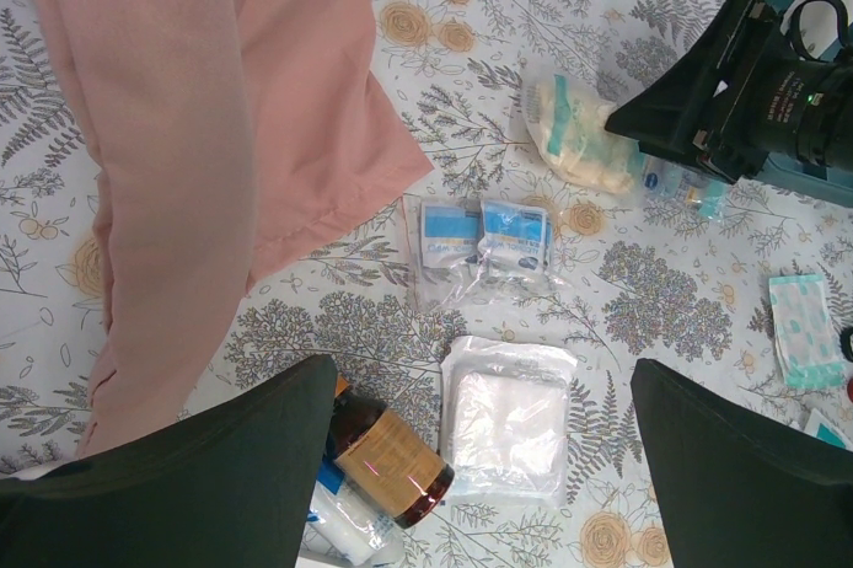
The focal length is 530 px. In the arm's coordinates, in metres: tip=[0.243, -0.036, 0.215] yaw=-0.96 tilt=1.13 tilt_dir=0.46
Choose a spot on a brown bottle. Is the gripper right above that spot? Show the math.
Brown bottle: at (387, 460)
Going straight down, the gripper lands at: (394, 401)
Gap right in the picture: about -0.007 m
Gap up in the picture: about -0.035 m
Picture right, in the arm's axes = (cos(yaw), sin(yaw)) = (cos(-0.96), sin(-0.96)) = (0.574, -0.819)
Picture up, in the arm's axes = (-sin(yaw), cos(yaw)) = (0.819, 0.574)
Move = gap right * picture right + gap up * picture up = -0.007 * (0.574, -0.819) + (-0.035) * (0.819, 0.574) = (-0.033, -0.014) m
Target = tip + move = (0.243, -0.036) + (-0.033, -0.014) = (0.210, -0.050) m
Length of the move = sqrt((-0.033)^2 + (-0.014)^2) = 0.036 m
Lined up (within 0.02 m)? 0.036 >= 0.02, so no
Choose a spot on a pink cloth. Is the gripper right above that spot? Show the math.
Pink cloth: at (196, 134)
Going straight down, the gripper lands at: (394, 401)
Gap right in the picture: about -0.080 m
Gap up in the picture: about 0.057 m
Picture right, in the arm's axes = (cos(yaw), sin(yaw)) = (cos(-0.96), sin(-0.96)) = (0.574, -0.819)
Picture up, in the arm's axes = (-sin(yaw), cos(yaw)) = (0.819, 0.574)
Move = gap right * picture right + gap up * picture up = -0.080 * (0.574, -0.819) + 0.057 * (0.819, 0.574) = (0.001, 0.098) m
Target = tip + move = (0.243, -0.036) + (0.001, 0.098) = (0.244, 0.062) m
Length of the move = sqrt(0.001^2 + 0.098^2) = 0.098 m
Lined up (within 0.02 m)? 0.098 >= 0.02, so no
